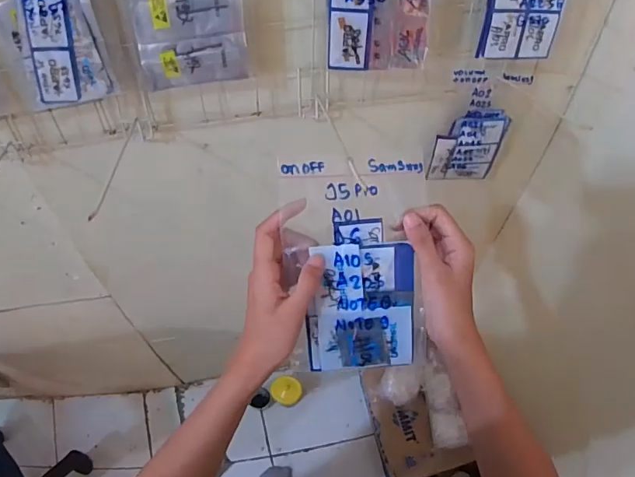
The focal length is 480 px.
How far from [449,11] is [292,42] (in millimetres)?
173

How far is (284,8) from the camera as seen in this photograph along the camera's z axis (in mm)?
414

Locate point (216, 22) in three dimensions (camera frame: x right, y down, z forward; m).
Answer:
(-0.091, -0.187, 0.384)

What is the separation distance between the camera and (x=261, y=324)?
383 mm

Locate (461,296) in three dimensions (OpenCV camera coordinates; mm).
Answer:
(116, 50, 376)

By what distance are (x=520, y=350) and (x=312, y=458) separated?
66.0cm

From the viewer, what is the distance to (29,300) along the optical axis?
30.55 inches

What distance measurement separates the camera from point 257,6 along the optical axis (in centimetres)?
40.8

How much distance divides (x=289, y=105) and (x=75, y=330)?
718 millimetres

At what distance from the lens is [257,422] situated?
1.287 metres

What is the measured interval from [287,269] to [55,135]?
1.043 feet

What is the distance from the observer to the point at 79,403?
4.144ft

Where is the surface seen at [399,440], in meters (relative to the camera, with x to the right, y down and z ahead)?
(0.199, 0.523, 1.130)

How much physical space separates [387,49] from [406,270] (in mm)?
217

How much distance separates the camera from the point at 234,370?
1.273 ft

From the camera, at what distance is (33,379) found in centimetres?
111.3

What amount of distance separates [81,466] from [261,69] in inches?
48.83

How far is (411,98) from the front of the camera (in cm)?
54.8
